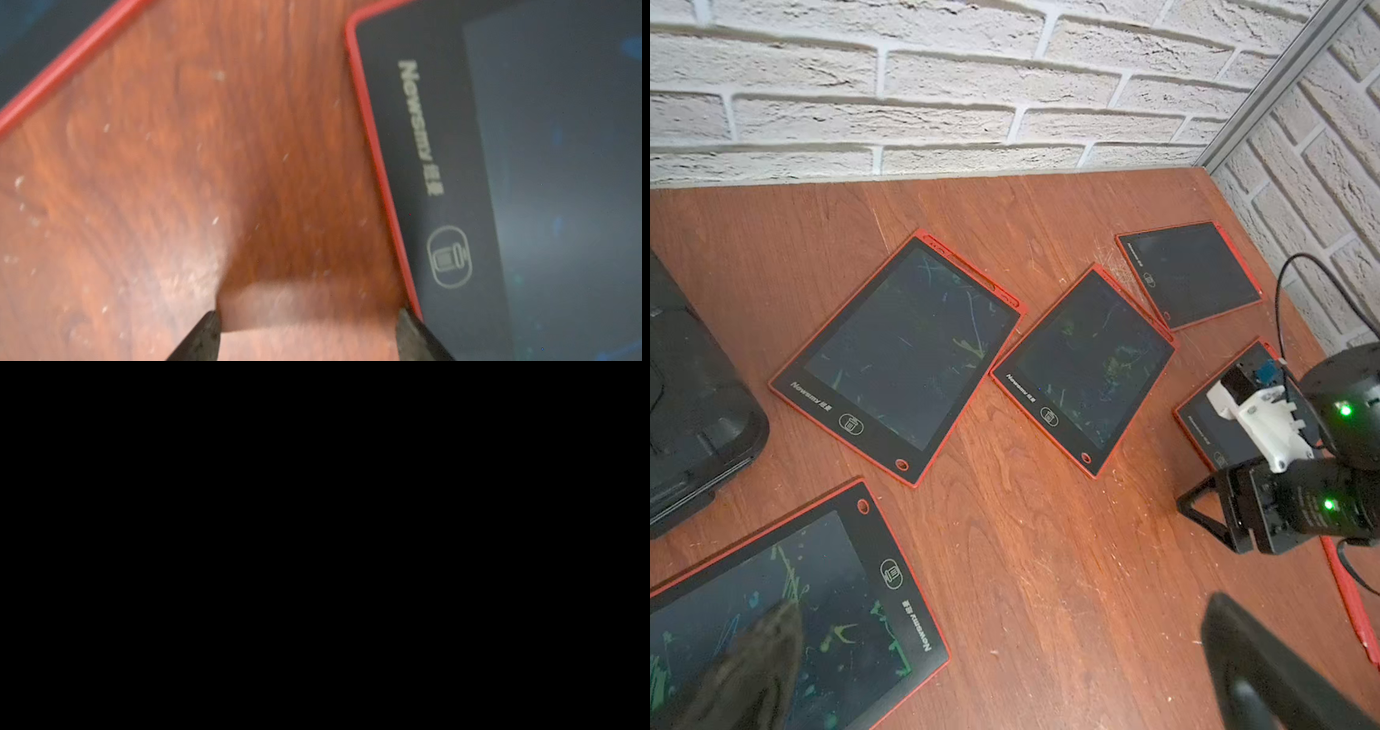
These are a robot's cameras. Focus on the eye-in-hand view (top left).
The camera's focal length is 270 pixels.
**Question:** Along the approach vector, what's the offset from the TCP to the tablet at (559,189)? Round it. Answer in a sentence.
**Answer:** The axial distance from the jaws to the tablet at (559,189) is 1 cm.

**Question:** Relative to my gripper, is the tablet at (559,189) on the left or the right? Answer in a sentence.
**Answer:** The side of the gripper that the tablet at (559,189) is on is the right.

**Question:** Need the vertical delta between the gripper's pointing axis and the tablet at (559,189) in gripper coordinates. Round it. Answer in a sentence.
**Answer:** From the hand camera's perspective, the tablet at (559,189) is offset from the gripper centerline by 5 cm up.

